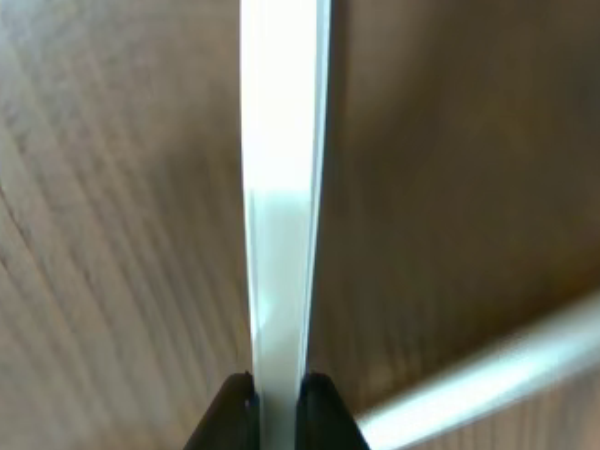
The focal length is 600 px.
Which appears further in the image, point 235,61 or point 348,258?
point 348,258

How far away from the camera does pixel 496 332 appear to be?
110mm

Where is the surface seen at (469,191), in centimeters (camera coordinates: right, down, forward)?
(2.6, -0.5, 9.2)

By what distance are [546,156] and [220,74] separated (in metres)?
0.050

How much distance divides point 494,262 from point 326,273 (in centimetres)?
2.8

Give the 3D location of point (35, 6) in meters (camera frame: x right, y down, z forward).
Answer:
(-0.031, -0.026, 0.067)

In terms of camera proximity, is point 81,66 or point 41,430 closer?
point 81,66

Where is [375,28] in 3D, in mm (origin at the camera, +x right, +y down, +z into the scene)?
(10, -25, 75)

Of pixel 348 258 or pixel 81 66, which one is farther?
pixel 348 258

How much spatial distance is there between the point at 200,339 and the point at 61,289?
24 mm

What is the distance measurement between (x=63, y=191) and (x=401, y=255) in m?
0.053

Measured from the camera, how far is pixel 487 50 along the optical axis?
0.260 ft

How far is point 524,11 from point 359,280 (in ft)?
0.154

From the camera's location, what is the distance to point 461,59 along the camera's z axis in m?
0.079

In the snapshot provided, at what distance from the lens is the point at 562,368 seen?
0.119m

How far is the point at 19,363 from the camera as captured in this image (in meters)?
0.098

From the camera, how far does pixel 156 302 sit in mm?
95

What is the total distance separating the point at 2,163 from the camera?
7.8cm

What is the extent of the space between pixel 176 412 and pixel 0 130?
6.1cm

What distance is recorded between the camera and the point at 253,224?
8.8cm

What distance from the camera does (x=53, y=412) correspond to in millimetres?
106
